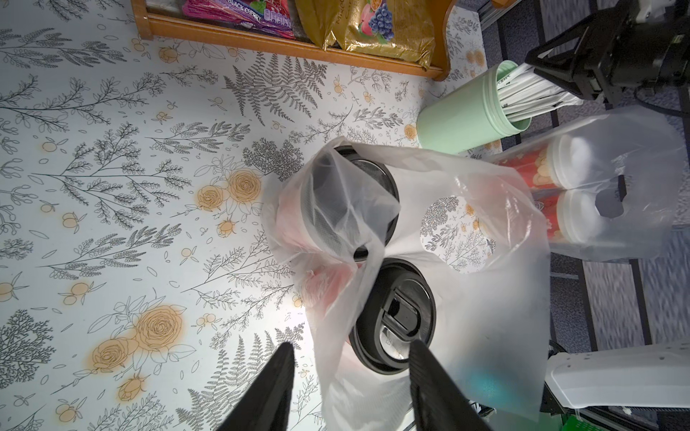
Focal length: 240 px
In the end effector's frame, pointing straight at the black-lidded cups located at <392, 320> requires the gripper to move down.
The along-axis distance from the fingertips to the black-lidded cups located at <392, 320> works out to 7.3 cm.
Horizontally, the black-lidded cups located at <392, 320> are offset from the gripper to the right.
